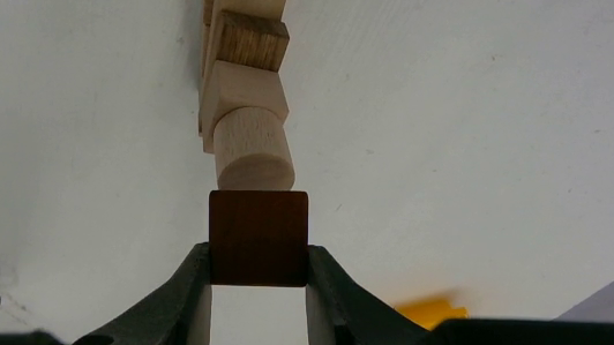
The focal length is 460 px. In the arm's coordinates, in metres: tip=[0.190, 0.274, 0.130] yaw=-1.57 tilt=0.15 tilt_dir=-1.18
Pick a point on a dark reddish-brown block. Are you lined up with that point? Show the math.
Dark reddish-brown block: at (256, 226)
Where the gripper would land: (253, 182)
Gap right in the picture ≈ -0.003 m
Gap up in the picture ≈ 0.015 m (measured in the arm's xy plane; from this camera angle, the point appears below the landing spot)
Picture right, in the arm's axes = (cos(yaw), sin(yaw)) = (cos(-1.57), sin(-1.57)) = (0.001, -1.000)
Picture up, in the arm's axes = (-sin(yaw), cos(yaw)) = (1.000, 0.001)
Move = gap right × picture right + gap up × picture up = -0.003 × (0.001, -1.000) + 0.015 × (1.000, 0.001) = (0.015, 0.003) m
Goal = tip + move = (0.190, 0.274) + (0.015, 0.003) = (0.205, 0.277) m
Length of the move = √(0.015² + 0.003²) = 0.015 m
Lined up (within 0.02 m)? 0.015 < 0.02, so yes
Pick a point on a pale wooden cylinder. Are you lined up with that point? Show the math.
Pale wooden cylinder: at (252, 150)
Where the gripper would land: (253, 182)
Gap right in the picture ≈ 0.000 m
Gap up in the picture ≈ 0.011 m
Picture right, in the arm's axes = (cos(yaw), sin(yaw)) = (cos(-1.57), sin(-1.57)) = (0.001, -1.000)
Picture up, in the arm's axes = (-sin(yaw), cos(yaw)) = (1.000, 0.001)
Move = gap right × picture right + gap up × picture up = 0.000 × (0.001, -1.000) + 0.011 × (1.000, 0.001) = (0.011, 0.000) m
Goal = tip + move = (0.190, 0.274) + (0.011, 0.000) = (0.201, 0.274) m
Length of the move = √(0.011² + 0.000²) = 0.011 m
Lined up (within 0.02 m)? 0.011 < 0.02, so yes
